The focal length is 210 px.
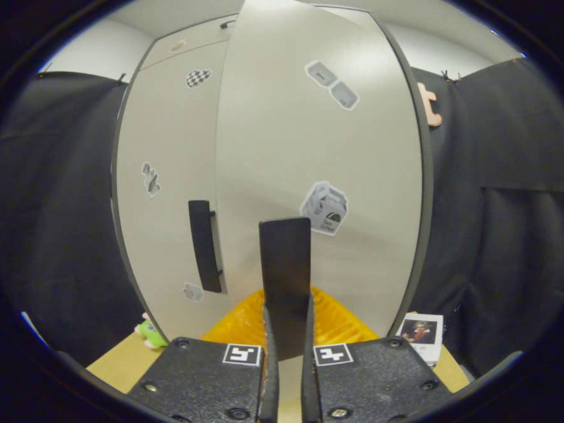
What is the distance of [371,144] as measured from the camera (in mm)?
197

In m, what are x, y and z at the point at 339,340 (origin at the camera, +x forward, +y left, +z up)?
(0.072, -0.026, -0.067)

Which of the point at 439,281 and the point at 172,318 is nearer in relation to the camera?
the point at 172,318

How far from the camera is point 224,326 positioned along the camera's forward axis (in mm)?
89

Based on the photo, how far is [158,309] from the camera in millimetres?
335

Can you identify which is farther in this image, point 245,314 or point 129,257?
point 129,257

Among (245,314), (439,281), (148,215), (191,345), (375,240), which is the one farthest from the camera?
(439,281)

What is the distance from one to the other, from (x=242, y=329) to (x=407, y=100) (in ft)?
1.062

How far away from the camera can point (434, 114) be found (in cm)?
66.4

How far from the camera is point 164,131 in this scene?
26.2cm

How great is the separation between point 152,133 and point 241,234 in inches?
10.54

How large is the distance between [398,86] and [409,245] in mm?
248

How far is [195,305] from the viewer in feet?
1.026

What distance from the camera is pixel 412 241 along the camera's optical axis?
23.1 cm

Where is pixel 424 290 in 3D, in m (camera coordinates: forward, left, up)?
(0.772, -0.724, -0.460)

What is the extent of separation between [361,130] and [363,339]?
8.32 inches

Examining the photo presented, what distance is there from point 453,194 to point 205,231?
3.330ft

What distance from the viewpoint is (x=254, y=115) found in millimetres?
154

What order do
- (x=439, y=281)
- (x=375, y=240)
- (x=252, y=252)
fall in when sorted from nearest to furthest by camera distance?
(x=252, y=252) < (x=375, y=240) < (x=439, y=281)

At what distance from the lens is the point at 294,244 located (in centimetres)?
13.1

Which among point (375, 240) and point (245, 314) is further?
point (375, 240)

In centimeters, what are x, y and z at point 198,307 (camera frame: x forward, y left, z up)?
(31.3, 15.5, -19.9)

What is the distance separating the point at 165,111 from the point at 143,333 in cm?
77.1
